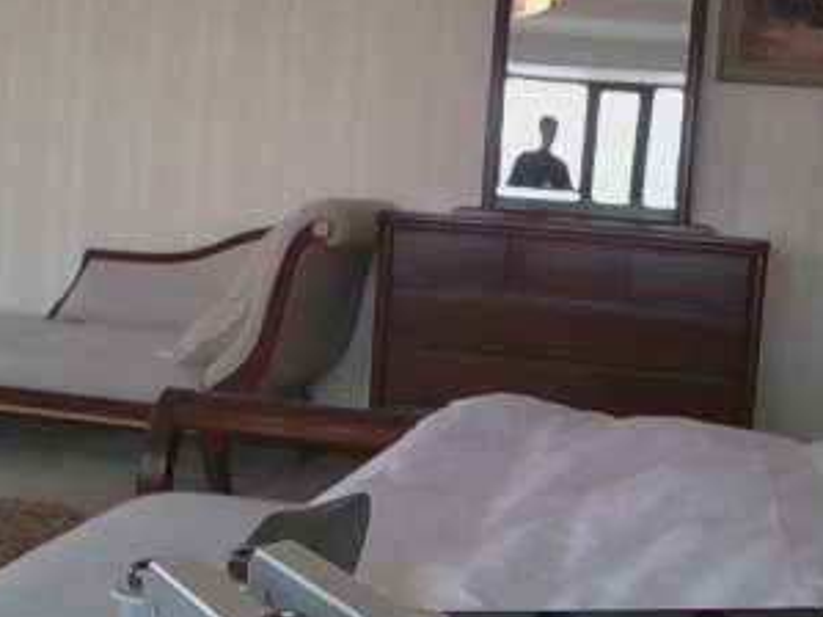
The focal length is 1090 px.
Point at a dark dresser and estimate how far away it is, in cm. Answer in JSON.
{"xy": [593, 315], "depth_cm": 316.1}
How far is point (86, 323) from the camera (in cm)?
369.8
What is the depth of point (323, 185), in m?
3.708
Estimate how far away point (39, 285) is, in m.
3.847
